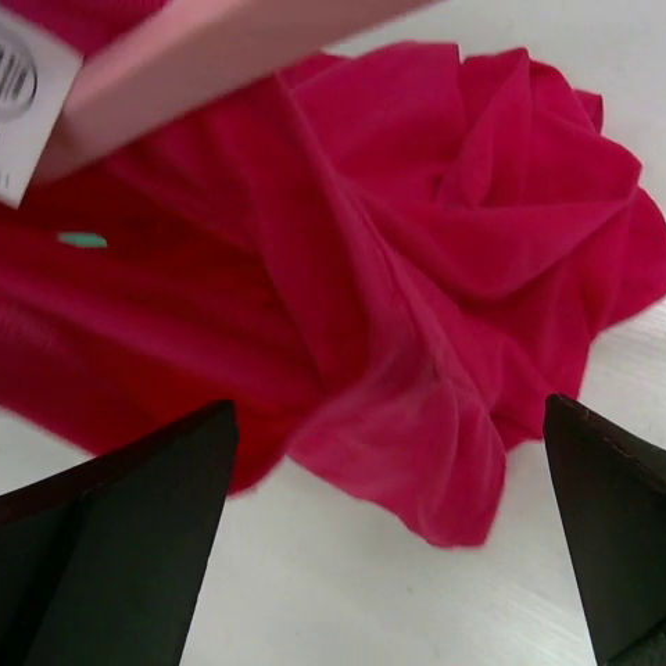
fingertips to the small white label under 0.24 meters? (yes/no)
Yes.

